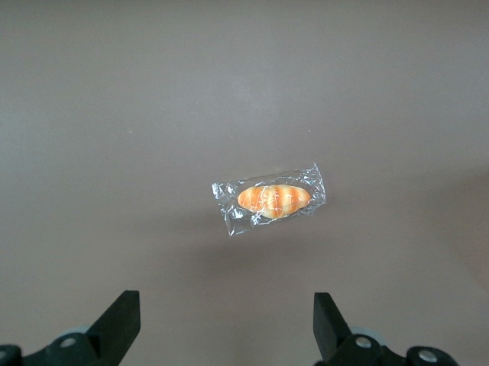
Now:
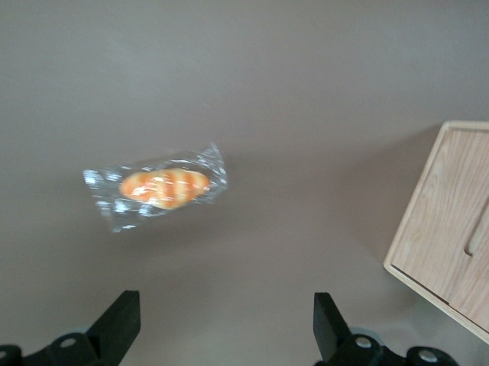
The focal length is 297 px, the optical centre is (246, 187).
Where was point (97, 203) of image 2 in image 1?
[220, 210]
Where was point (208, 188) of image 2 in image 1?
[309, 202]
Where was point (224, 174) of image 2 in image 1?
[323, 190]
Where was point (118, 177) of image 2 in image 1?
[237, 190]
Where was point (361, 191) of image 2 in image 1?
[462, 212]
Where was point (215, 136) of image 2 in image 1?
[317, 157]
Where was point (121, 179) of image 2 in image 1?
[239, 192]
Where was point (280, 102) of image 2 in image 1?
[375, 127]
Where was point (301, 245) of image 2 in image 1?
[396, 262]
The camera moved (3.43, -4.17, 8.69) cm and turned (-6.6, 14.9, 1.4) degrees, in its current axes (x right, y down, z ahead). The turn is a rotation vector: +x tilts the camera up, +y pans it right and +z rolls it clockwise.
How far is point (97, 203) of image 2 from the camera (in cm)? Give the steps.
In image 1: (220, 210)
Lens distortion: small
Corrected for the turn = (220, 210) rotated by (6.6, -14.9, -1.4) degrees = (139, 178)
Disparity in x = 139 - 97 = 42 px
Pixels from centre = 139 - 246 = -107 px
Depth = (focal length × move right - pixels from centre × move ahead) / disparity = (297 × 3.43 - (-107) × 8.69) / 42 = (1018.71 - (-929.83)) / 42 = 1948.54 / 42 = 46.4 cm
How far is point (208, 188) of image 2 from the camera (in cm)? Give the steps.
In image 1: (309, 202)
Lens distortion: small
Corrected for the turn = (309, 202) rotated by (6.6, -14.9, -1.4) degrees = (231, 167)
Disparity in x = 231 - 208 = 23 px
Pixels from centre = 231 - 246 = -15 px
Depth = (focal length × move right - pixels from centre × move ahead) / disparity = (297 × 3.43 - (-15) × 8.69) / 23 = (1018.71 - (-130.35)) / 23 = 1149.06 / 23 = 50.0 cm
